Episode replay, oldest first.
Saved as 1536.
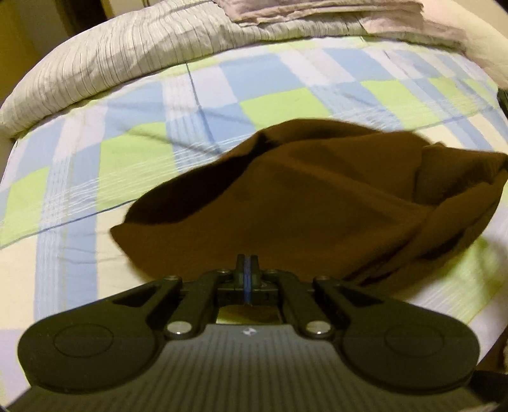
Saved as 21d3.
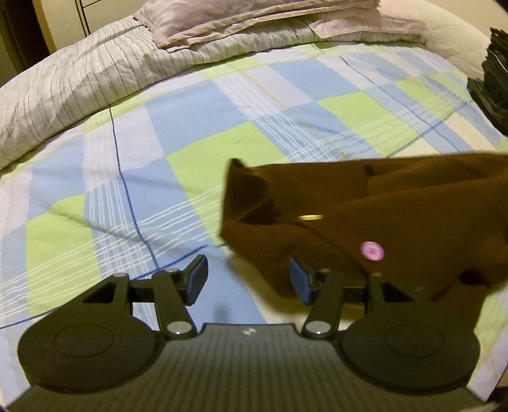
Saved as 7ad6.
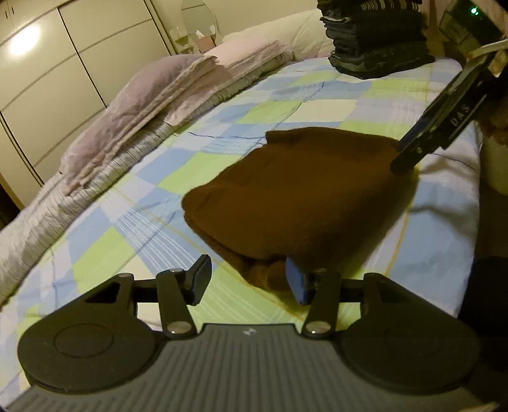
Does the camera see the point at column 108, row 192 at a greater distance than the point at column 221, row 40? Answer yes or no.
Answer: no
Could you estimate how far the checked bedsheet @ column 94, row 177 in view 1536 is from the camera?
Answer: roughly 345 millimetres
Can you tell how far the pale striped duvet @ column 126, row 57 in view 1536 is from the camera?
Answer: roughly 449 millimetres
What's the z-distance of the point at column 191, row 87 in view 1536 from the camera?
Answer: roughly 449 millimetres
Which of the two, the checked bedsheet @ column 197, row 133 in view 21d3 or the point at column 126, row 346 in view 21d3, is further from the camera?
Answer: the checked bedsheet @ column 197, row 133 in view 21d3
